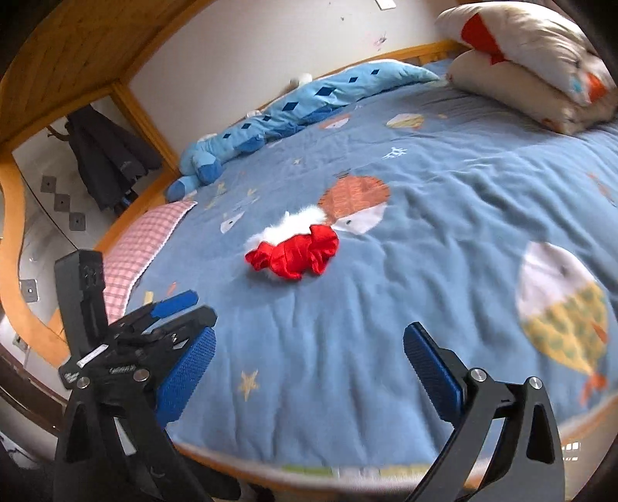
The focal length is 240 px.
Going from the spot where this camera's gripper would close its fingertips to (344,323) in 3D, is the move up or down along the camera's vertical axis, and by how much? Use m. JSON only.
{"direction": "down", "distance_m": 0.027}

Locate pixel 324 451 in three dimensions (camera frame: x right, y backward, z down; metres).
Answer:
(0.014, -0.158, 0.169)

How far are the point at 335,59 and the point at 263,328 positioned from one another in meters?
1.261

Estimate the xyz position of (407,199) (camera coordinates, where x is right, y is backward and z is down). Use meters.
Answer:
(0.138, -0.302, -0.083)

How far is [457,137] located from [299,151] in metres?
0.521

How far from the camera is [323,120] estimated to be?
2.957 ft

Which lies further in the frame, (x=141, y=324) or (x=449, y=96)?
(x=449, y=96)

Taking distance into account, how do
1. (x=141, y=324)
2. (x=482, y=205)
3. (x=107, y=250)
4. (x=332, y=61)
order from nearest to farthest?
(x=141, y=324) → (x=482, y=205) → (x=107, y=250) → (x=332, y=61)

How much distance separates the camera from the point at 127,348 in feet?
0.415

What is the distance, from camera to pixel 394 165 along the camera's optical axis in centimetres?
38.4

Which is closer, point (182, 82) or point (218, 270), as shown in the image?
point (218, 270)

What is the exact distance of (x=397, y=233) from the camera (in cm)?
27.4

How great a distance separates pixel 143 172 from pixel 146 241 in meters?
0.682

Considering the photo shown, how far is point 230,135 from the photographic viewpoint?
105.9 centimetres

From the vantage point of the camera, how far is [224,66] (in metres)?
0.910

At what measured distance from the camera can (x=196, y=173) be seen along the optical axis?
1.118 m

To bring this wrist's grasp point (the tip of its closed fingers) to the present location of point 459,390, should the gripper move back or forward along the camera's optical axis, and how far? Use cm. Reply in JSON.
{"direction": "back", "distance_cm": 7.2}

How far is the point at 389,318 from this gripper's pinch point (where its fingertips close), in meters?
0.111

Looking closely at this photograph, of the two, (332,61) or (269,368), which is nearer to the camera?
(269,368)

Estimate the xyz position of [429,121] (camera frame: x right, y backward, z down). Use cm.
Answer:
(31.1, -47.4, -35.5)

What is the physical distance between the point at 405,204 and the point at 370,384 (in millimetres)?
232

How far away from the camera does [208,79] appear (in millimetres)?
957

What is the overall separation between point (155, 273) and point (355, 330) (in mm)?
635

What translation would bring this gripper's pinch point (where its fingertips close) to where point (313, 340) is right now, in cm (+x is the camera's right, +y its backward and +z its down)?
(0.5, -10.5, 4.7)

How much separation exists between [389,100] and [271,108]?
0.562 metres

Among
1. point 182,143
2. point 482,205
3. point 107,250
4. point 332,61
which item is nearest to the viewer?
point 482,205

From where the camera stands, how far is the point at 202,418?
0.750 ft
